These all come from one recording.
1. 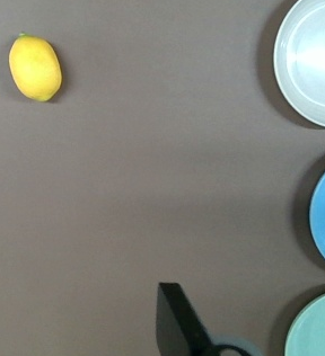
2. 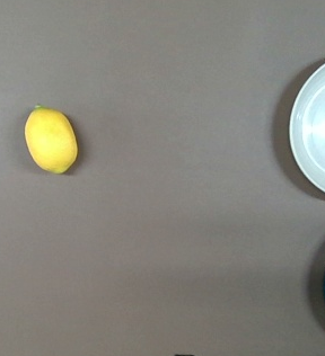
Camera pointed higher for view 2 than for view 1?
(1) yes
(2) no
(1) yes
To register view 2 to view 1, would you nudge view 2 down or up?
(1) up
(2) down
(1) up
